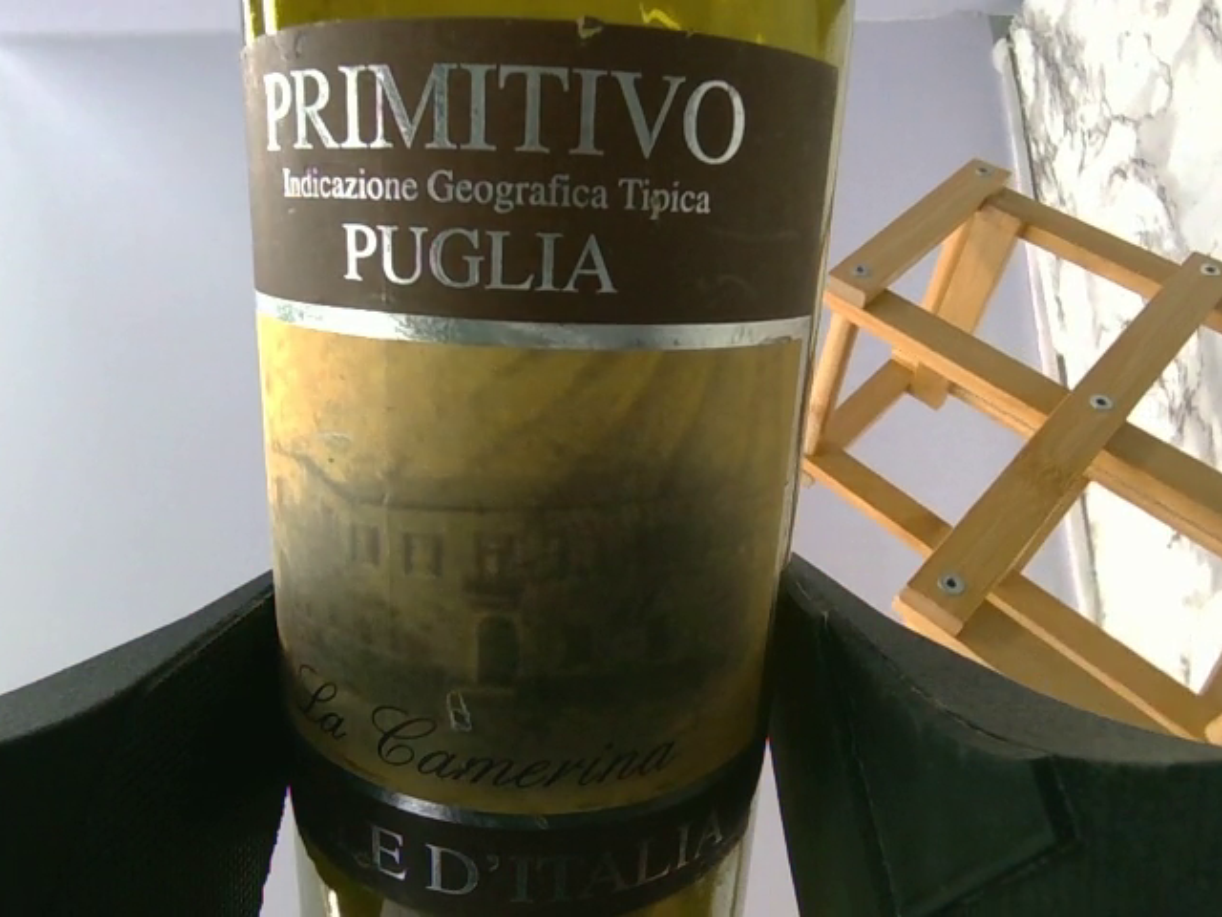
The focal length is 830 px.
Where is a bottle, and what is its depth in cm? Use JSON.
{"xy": [545, 167], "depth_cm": 7.7}
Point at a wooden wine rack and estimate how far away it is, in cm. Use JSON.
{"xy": [972, 602], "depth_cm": 24.6}
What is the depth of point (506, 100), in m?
0.076
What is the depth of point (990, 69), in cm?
72.4
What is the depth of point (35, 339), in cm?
67.0
